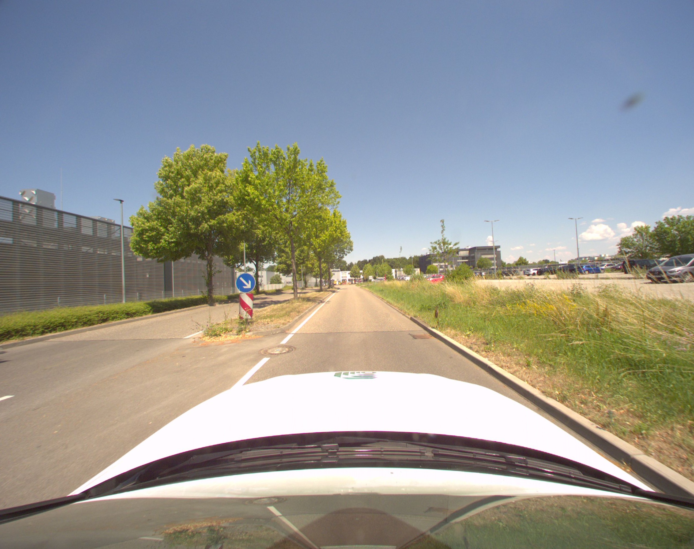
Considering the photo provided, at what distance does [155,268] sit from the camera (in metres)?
27.9

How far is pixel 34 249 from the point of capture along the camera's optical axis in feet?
56.8

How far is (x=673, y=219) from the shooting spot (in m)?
45.7

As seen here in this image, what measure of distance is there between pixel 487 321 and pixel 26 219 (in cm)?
2721

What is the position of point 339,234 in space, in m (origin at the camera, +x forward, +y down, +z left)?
(26.45, -3.88, 1.26)

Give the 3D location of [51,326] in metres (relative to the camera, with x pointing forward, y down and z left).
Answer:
(11.18, 2.27, 12.93)

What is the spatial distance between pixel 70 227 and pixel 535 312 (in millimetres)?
29282

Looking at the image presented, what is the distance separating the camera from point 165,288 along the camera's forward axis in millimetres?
29536

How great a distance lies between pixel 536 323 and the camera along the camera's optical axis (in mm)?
5645

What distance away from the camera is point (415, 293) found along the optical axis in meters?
15.5

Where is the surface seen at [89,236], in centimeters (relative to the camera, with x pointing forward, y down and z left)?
(2092, -293, 2118)

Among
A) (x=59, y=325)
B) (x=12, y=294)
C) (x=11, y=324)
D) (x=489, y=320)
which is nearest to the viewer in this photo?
(x=489, y=320)

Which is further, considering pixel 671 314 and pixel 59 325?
pixel 59 325

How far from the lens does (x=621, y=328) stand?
14.0 ft

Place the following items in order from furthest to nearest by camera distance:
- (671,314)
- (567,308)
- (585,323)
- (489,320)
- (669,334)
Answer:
(489,320)
(567,308)
(585,323)
(671,314)
(669,334)

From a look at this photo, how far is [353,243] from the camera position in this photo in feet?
140

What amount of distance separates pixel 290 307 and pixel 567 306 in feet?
35.1

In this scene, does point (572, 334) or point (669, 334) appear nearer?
point (669, 334)

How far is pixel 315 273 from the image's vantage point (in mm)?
71646

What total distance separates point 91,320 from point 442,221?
65.0ft

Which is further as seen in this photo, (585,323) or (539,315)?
(539,315)

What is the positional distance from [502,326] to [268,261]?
2696 cm

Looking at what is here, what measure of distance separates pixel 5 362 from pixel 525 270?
3020 inches
